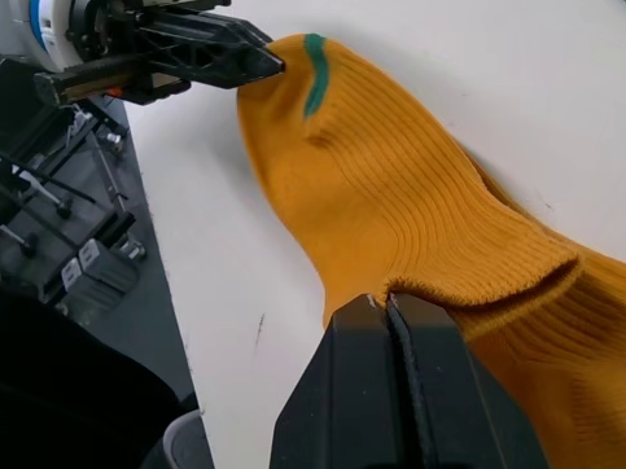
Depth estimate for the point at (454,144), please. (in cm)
18.8
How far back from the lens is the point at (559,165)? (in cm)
17.8
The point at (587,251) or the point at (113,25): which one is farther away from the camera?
point at (113,25)
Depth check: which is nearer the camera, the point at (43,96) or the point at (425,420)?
point at (425,420)
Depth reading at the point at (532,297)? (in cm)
11.5
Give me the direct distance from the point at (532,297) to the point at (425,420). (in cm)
6.7
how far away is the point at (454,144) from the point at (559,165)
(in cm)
3.8
